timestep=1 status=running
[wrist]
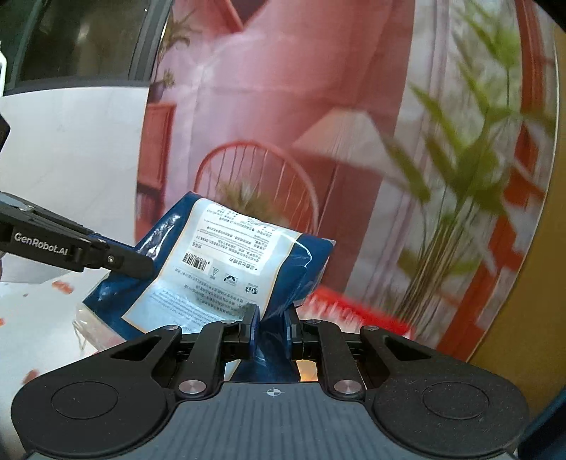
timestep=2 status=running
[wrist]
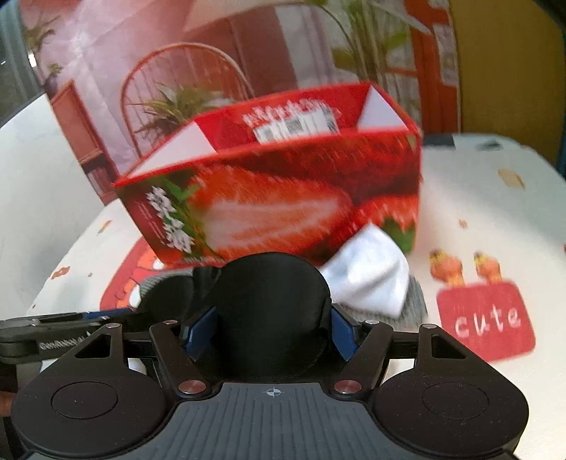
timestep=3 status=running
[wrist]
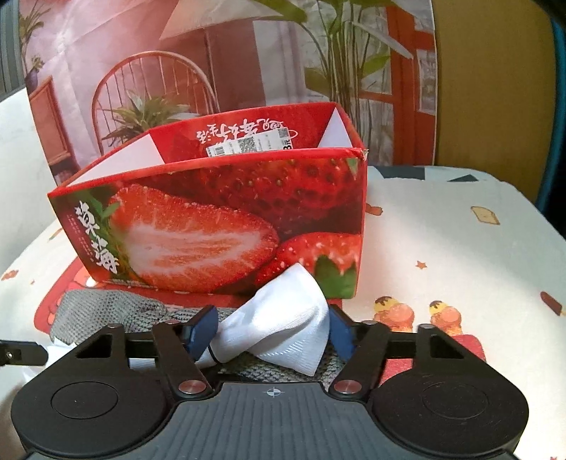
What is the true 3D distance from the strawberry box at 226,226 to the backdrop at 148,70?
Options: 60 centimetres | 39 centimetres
60 centimetres
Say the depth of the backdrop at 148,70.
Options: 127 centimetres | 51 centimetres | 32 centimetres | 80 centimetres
51 centimetres
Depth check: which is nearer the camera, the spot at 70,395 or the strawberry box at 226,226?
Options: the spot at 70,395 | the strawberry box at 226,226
the spot at 70,395
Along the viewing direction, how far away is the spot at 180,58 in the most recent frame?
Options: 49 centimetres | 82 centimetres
49 centimetres
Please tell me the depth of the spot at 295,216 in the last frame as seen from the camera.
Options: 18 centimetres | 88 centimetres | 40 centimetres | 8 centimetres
18 centimetres
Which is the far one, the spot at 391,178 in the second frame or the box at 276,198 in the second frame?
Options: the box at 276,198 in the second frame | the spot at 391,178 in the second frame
the box at 276,198 in the second frame
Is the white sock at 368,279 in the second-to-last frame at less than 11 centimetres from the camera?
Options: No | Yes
No
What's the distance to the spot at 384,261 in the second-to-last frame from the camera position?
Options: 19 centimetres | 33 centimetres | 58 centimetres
19 centimetres
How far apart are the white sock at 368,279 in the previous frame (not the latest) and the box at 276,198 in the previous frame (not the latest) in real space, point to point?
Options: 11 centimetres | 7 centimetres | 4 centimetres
11 centimetres
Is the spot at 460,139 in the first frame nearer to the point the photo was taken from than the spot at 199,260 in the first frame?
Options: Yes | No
No
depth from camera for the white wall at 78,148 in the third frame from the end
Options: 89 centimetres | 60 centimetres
89 centimetres
